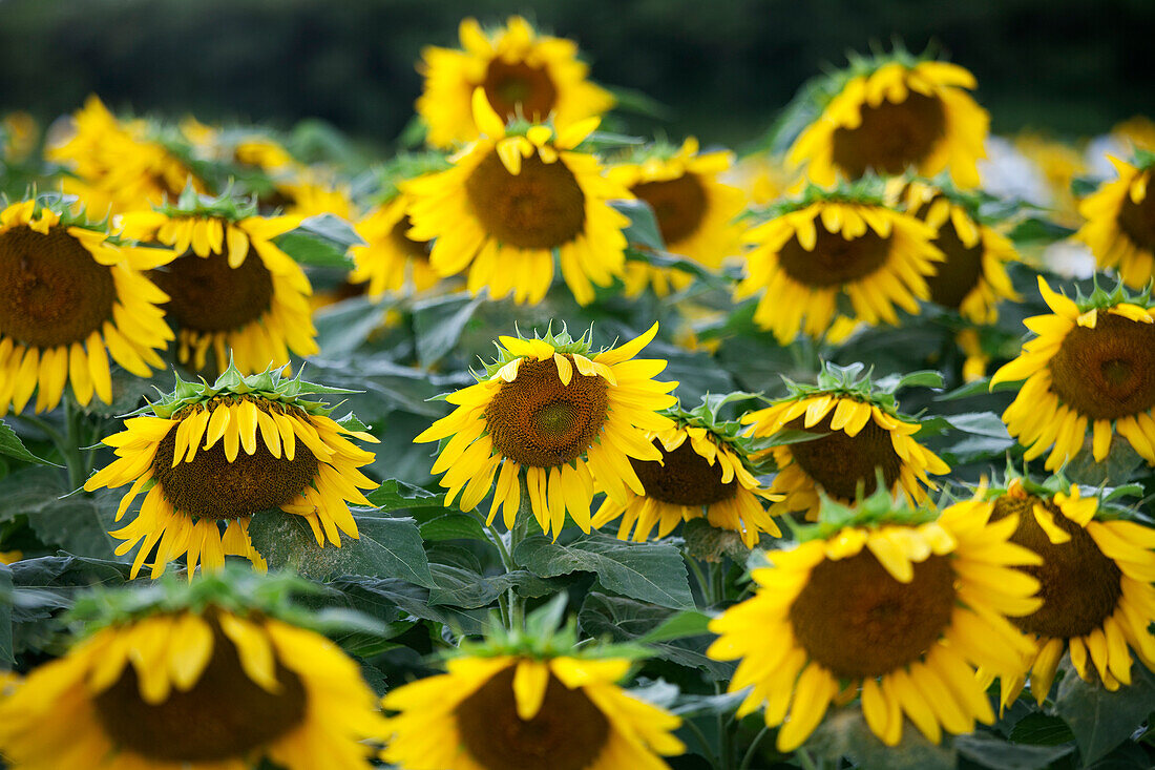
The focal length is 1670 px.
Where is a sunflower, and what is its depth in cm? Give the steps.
Location: (880, 621)
Endpoints: (709, 656), (1032, 579)
Apparent size = √((1032 - 709)² + (656 - 579)²) = 332 px
Actual size ≈ 21.9 cm
Depth = focal length × actual size / apparent size = 1670 × 21.9 / 332 = 110.2 cm
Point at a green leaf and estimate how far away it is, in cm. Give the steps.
Location: (614, 566)
Endpoints: (518, 546), (689, 583)
Apparent size = √((689 - 518)² + (583 - 546)²) = 175 px
Actual size ≈ 13.4 cm
Depth = focal length × actual size / apparent size = 1670 × 13.4 / 175 = 127.9 cm
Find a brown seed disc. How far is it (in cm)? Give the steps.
Location: (203, 712)
Endpoints: (101, 724), (303, 701)
Apparent size = √((303 - 101)² + (724 - 701)²) = 203 px
Actual size ≈ 12.2 cm
Depth = focal length × actual size / apparent size = 1670 × 12.2 / 203 = 100.4 cm
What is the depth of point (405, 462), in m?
1.608
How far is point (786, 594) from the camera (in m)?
1.084
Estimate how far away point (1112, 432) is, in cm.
143.3
